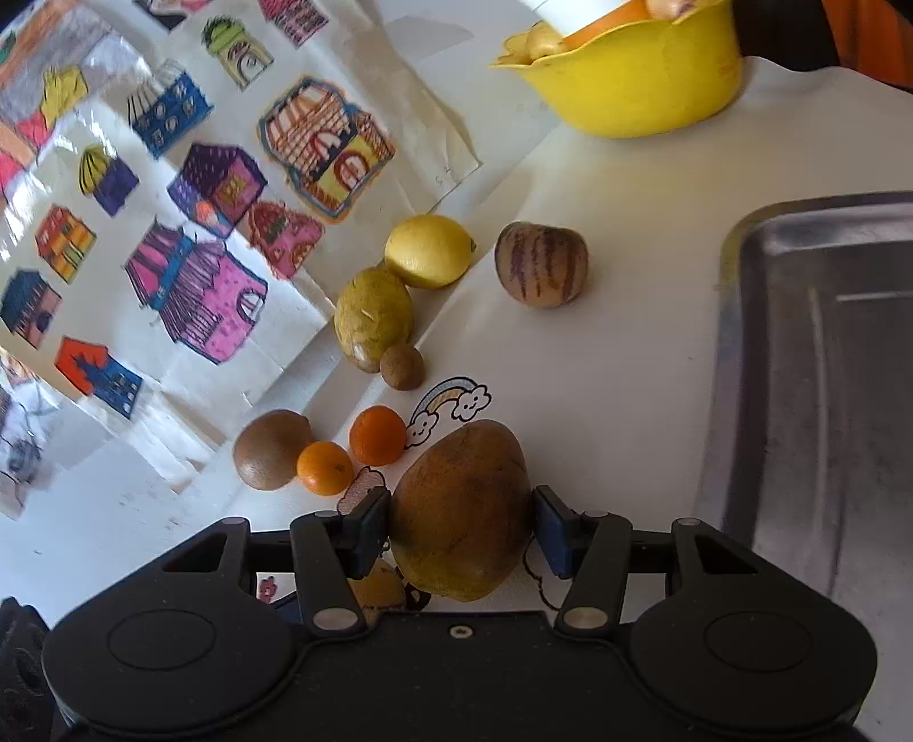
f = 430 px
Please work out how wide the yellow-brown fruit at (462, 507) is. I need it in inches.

~1.7 in

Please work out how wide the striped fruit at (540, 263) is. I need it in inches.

~1.9 in

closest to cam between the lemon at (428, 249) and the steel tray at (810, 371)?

the steel tray

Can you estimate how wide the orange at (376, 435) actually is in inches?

~1.3 in

